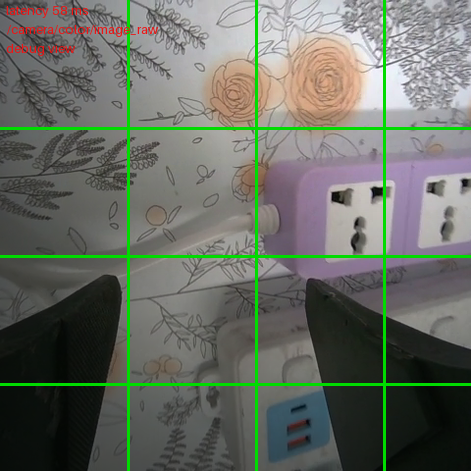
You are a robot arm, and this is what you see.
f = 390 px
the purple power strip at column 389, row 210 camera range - 7 inches.
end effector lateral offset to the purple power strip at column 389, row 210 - Right: 3 inches.
